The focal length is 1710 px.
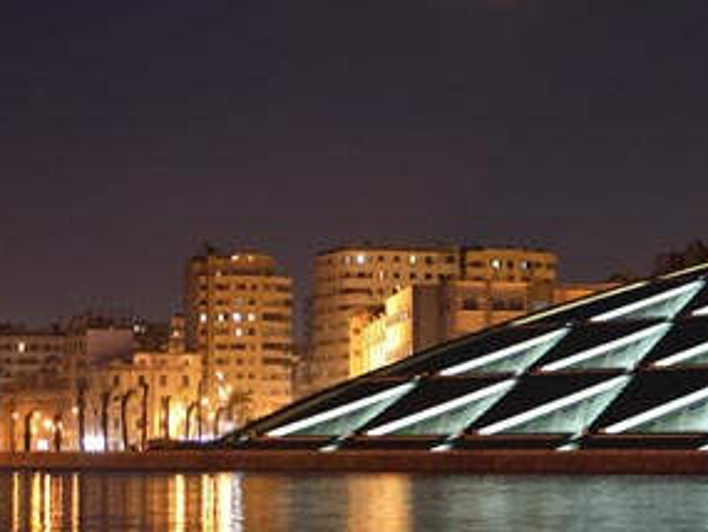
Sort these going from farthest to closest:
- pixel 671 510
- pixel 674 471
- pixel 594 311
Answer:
pixel 594 311 → pixel 674 471 → pixel 671 510

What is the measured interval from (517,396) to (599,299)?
32.2 ft

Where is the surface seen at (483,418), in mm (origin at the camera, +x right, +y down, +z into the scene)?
(3711, 4387, 48880)

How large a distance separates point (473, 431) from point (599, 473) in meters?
4.66

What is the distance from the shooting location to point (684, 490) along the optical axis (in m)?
34.7

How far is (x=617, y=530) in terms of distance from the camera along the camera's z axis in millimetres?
21614

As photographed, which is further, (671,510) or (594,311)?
(594,311)

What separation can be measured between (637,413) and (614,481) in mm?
4792

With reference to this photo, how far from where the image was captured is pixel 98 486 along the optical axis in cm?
4588

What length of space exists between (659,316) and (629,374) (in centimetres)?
454

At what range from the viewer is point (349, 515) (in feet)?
84.7

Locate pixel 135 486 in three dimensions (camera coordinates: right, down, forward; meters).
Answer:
(-5.73, 5.77, 44.73)

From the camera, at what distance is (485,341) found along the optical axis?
57.0 m

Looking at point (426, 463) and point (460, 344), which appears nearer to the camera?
point (426, 463)

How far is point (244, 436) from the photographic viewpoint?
56.0 meters

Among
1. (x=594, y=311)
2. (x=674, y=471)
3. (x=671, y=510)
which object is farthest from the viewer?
(x=594, y=311)

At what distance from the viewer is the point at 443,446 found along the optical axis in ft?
157

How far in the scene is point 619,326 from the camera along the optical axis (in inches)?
2083

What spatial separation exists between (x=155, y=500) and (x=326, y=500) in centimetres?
426

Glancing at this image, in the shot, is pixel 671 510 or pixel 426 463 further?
pixel 426 463

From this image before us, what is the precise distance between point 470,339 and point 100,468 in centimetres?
1837

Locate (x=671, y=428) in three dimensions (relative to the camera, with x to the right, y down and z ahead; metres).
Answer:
(8.41, 4.30, 44.83)

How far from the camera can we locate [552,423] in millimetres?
47322
